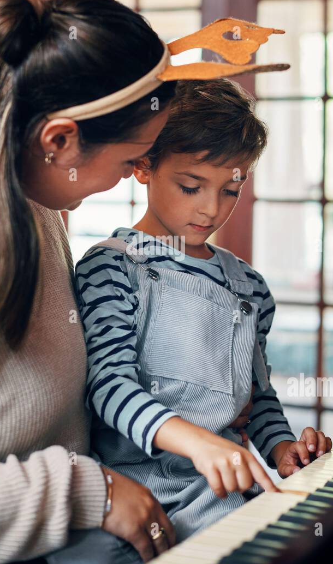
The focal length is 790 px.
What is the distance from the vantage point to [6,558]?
92cm

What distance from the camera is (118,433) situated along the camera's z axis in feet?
4.04

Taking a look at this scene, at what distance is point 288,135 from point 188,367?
6.16 feet

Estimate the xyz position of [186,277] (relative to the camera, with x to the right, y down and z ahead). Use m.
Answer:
(0.03, -0.01, 1.31)

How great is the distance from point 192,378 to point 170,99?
1.39 ft

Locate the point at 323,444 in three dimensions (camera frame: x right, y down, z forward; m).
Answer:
(0.25, 0.26, 1.25)

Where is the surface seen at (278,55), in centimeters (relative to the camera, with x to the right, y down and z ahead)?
(43, -86, 299)

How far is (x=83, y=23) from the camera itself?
993 millimetres

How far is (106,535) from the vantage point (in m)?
1.00

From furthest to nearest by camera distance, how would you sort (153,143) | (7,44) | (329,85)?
1. (329,85)
2. (153,143)
3. (7,44)

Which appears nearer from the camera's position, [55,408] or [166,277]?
[55,408]

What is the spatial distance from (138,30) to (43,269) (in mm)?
357

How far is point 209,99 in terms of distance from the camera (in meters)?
1.38

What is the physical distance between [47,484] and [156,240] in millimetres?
535

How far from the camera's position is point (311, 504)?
32.2 inches

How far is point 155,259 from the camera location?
133 cm

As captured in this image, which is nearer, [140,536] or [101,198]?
[140,536]

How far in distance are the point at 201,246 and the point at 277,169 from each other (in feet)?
5.15

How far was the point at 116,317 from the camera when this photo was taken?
47.2 inches

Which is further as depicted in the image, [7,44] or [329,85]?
[329,85]

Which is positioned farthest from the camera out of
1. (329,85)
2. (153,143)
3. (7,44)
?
(329,85)

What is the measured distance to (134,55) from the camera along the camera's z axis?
1.02 metres

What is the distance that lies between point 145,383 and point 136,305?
4.9 inches
